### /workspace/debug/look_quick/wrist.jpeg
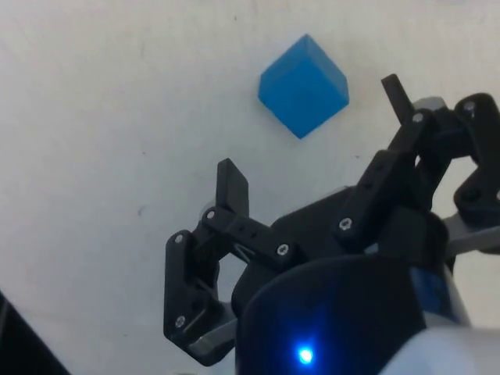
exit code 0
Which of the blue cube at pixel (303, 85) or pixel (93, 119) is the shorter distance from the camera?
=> the blue cube at pixel (303, 85)
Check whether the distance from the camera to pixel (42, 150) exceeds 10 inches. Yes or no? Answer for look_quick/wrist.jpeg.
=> yes
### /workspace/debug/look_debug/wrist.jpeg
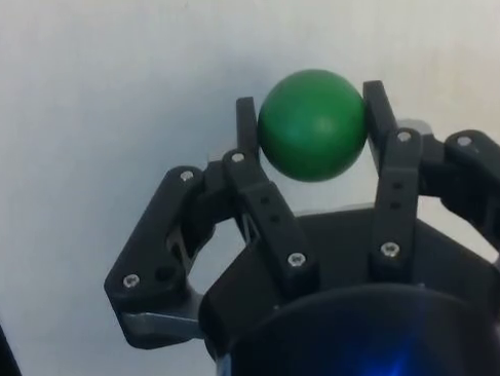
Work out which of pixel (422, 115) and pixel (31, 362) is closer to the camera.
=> pixel (422, 115)
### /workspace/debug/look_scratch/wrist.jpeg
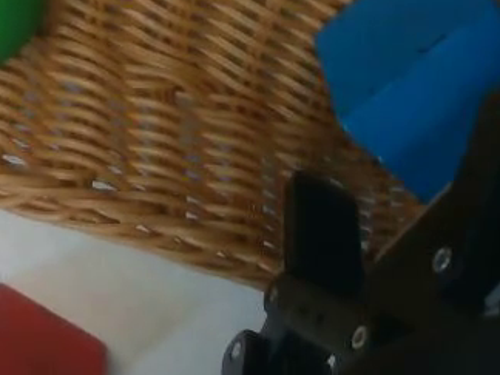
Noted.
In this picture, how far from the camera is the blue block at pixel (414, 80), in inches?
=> 8.5 inches
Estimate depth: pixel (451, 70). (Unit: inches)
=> 8.5 inches
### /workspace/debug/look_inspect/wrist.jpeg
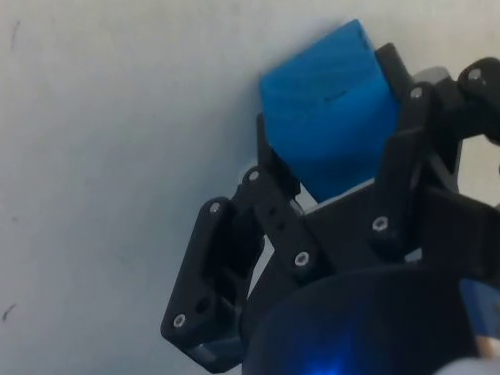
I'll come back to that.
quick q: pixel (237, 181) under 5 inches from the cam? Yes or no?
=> no
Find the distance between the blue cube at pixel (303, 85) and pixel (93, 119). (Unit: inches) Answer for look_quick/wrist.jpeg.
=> 8.0 inches
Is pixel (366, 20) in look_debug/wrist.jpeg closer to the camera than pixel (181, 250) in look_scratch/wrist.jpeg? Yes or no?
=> no
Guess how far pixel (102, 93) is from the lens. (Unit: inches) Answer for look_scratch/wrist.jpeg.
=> 10.8 inches
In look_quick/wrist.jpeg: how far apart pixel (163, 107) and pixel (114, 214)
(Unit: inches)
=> 5.5 inches
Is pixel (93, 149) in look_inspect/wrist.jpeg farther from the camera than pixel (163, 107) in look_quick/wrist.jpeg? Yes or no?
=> no
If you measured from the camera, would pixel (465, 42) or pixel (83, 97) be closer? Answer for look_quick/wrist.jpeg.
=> pixel (465, 42)
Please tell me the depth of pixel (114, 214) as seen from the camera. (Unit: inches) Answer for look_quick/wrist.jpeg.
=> 19.6 inches
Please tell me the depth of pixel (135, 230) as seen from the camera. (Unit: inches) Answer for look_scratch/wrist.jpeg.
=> 10.3 inches
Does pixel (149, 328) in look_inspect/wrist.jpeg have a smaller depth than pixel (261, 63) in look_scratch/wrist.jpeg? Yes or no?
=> no
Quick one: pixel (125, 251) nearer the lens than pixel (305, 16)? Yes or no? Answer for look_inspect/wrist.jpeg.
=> no
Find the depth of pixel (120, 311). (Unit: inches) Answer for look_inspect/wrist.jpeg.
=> 14.3 inches
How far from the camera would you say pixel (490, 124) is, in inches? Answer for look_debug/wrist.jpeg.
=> 13.5 inches
